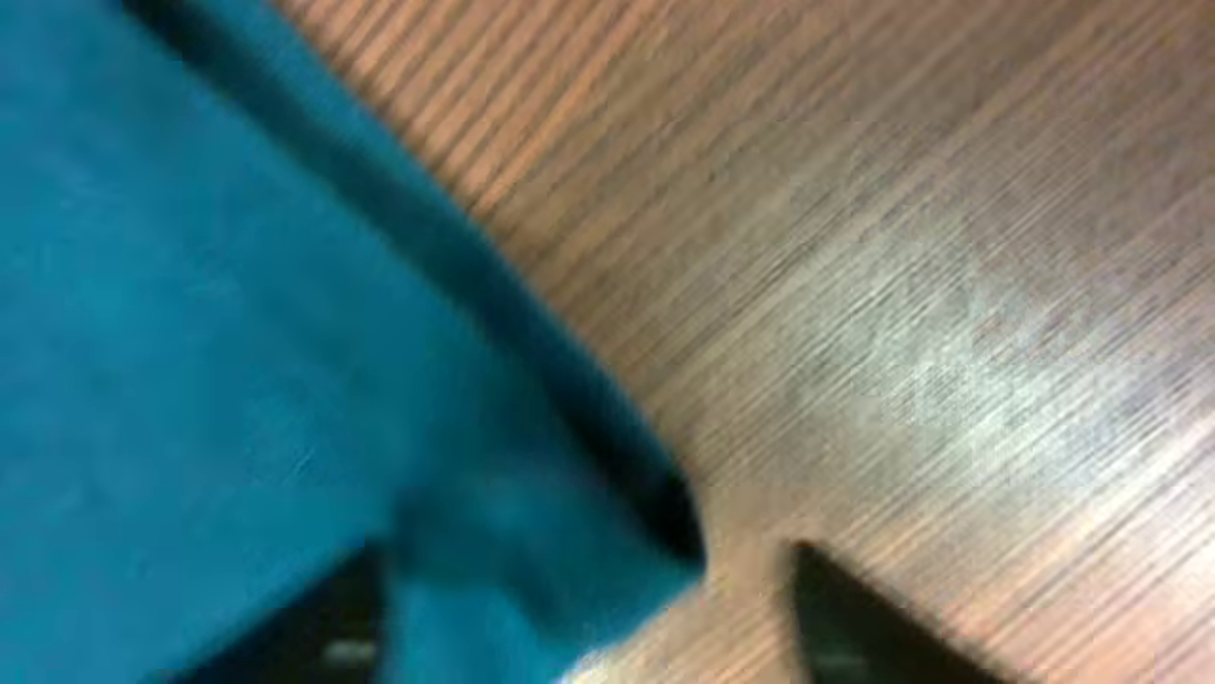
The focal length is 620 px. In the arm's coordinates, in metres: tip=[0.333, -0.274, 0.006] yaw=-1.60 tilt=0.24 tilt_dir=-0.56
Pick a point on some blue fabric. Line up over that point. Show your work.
Blue fabric: at (297, 382)
Spot straight below the gripper: (591, 521)
Gap right in the picture ≈ -0.047 m
Gap up in the picture ≈ 0.027 m
Picture right, in the arm's axes = (cos(yaw), sin(yaw)) = (cos(-1.60), sin(-1.60)) = (-0.029, -1.000)
Picture up, in the arm's axes = (-sin(yaw), cos(yaw)) = (1.000, -0.029)
Move = gap right * picture right + gap up * picture up = -0.047 * (-0.029, -1.000) + 0.027 * (1.000, -0.029) = (0.028, 0.046) m
New position = tip + move = (0.333, -0.274) + (0.028, 0.046) = (0.361, -0.228) m
Length of the move = sqrt(0.028^2 + 0.046^2) = 0.054 m
Already lined up (within 0.02 m)? 0.054 >= 0.02, so no
